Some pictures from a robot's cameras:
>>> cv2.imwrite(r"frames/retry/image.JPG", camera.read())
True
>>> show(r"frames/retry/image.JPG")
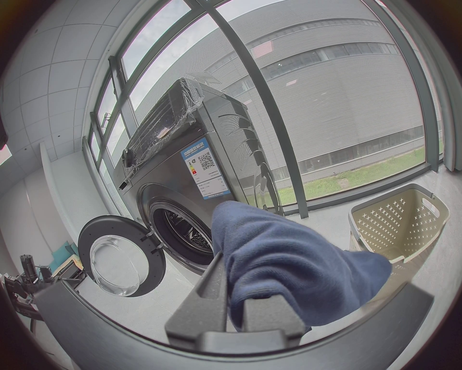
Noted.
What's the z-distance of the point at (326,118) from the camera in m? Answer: About 0.678m
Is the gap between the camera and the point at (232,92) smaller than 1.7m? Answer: Yes
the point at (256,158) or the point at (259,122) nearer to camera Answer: The point at (256,158)
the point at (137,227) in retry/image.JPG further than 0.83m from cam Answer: No
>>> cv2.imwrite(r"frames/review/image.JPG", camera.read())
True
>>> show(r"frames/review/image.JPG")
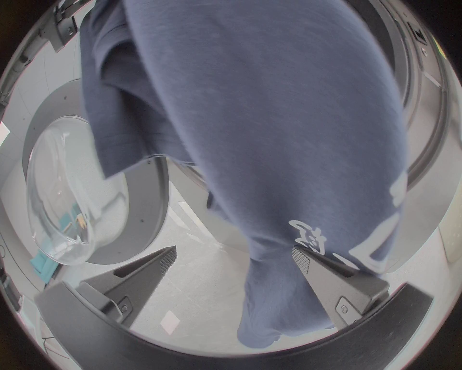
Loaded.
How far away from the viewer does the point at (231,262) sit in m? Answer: About 0.395m
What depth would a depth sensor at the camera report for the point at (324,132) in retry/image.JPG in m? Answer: About 0.725m
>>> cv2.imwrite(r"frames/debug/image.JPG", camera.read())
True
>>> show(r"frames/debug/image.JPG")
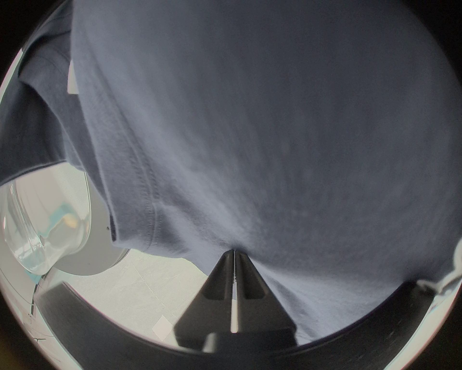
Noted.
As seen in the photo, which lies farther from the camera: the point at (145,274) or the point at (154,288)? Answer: The point at (145,274)
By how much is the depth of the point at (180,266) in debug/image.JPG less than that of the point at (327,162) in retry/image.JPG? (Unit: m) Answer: 0.402m
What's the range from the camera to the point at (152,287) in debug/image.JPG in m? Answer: About 0.334m
